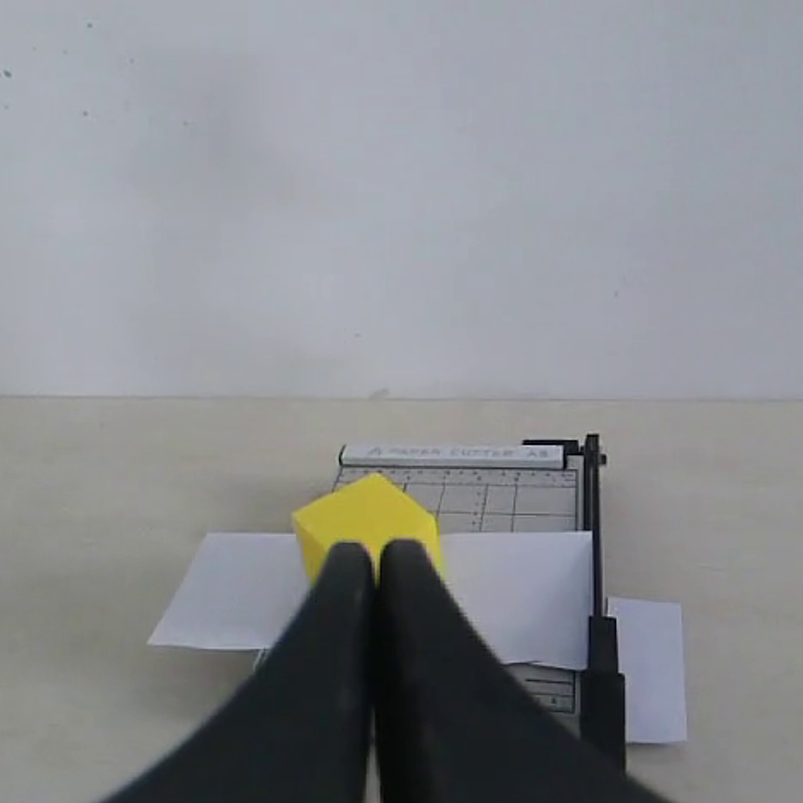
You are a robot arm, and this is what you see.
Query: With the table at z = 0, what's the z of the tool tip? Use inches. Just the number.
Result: 12.3
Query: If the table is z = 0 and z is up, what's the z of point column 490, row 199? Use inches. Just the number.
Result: 7.3
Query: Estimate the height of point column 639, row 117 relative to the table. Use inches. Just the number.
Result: 9.4
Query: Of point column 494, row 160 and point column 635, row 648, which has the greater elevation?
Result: point column 494, row 160
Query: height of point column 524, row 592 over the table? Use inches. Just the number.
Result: 1.5
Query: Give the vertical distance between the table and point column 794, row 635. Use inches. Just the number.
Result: 0.0
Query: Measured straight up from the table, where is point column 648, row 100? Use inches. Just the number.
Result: 9.9
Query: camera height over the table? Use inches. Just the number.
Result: 15.7
